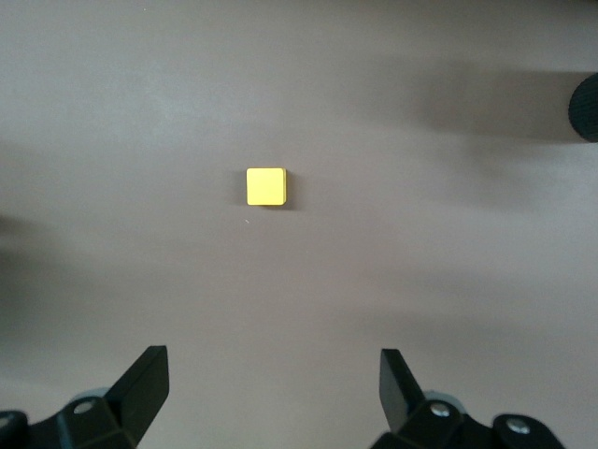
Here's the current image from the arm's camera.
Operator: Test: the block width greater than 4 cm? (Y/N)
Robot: Y
